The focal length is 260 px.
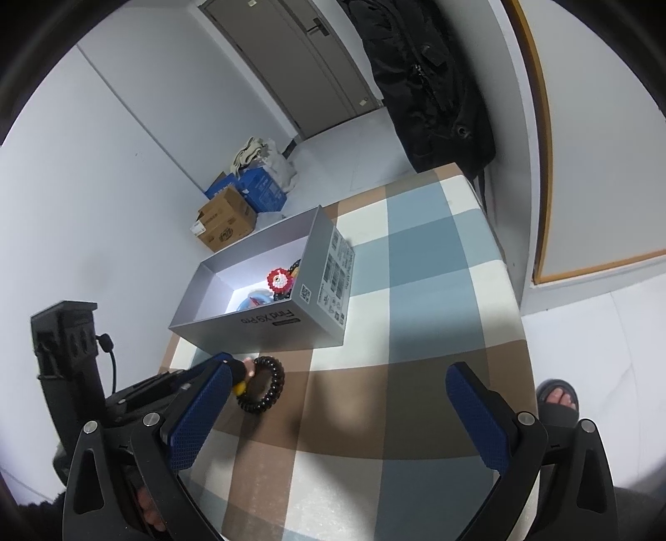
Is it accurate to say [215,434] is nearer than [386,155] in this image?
Yes

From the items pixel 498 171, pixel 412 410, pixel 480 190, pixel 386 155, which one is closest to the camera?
pixel 412 410

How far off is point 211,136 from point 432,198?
1706mm

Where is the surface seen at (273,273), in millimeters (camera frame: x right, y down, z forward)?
(-64, -15, 237)

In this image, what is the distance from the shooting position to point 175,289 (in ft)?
3.37

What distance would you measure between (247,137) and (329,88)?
2.959 ft

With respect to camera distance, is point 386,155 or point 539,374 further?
point 386,155

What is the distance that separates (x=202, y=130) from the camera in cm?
124.1

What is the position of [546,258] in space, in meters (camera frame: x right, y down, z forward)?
(0.364, -0.054, 0.343)

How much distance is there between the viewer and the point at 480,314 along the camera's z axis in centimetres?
14.5

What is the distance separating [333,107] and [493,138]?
2.20m

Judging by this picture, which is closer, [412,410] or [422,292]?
[412,410]

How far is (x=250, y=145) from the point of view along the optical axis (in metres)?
1.26

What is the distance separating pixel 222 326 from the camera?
0.626ft

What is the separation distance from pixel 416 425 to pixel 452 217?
16.9 cm

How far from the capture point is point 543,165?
0.22 metres

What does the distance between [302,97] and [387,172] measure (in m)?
1.55

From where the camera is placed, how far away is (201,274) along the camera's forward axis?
27.9 cm

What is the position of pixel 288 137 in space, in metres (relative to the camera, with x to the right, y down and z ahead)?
(-0.523, -1.513, 2.204)

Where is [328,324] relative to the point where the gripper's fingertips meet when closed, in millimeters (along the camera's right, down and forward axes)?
(-10, -12, 46)

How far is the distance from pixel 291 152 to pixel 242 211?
56.29 inches

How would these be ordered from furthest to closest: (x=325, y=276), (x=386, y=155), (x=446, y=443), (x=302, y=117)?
(x=302, y=117) → (x=386, y=155) → (x=325, y=276) → (x=446, y=443)

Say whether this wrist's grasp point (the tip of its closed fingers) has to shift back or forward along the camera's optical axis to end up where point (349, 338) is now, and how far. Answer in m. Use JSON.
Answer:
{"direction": "forward", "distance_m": 0.059}

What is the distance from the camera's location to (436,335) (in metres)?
0.15

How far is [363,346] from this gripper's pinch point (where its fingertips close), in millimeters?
52

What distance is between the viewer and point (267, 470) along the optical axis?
149 mm

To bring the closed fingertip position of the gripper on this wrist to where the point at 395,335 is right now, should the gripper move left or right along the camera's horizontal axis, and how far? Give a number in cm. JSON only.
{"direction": "right", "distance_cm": 3.6}
